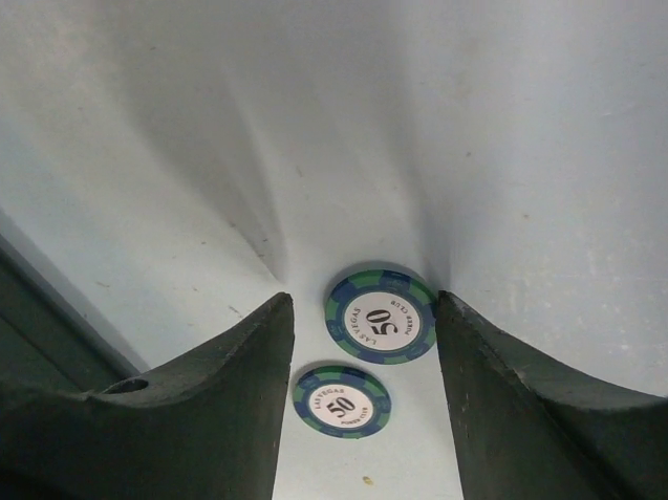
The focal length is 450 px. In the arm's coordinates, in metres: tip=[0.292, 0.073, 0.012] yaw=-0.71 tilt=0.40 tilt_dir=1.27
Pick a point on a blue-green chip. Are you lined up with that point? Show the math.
Blue-green chip: pixel (382, 301)
Where the gripper would land: (365, 298)
Offset right in the image: about 0.006 m
Offset up in the image: about -0.001 m
Image right, in the arm's axes = (cos(yaw), sin(yaw)) = (cos(-0.71), sin(-0.71)) = (0.758, -0.652)
Image up, in the arm's axes = (-sin(yaw), cos(yaw)) = (0.652, 0.758)
Move = offset right * image right + offset up * image up = 0.006 * (0.758, -0.652) + (-0.001) * (0.652, 0.758) = (0.004, -0.005) m
New position = tip + move = (0.292, 0.073) + (0.004, -0.005) = (0.296, 0.068) m
Length of the move = sqrt(0.004^2 + (-0.005)^2) = 0.006 m
Lined up (within 0.02 m)? 0.006 < 0.02, so yes
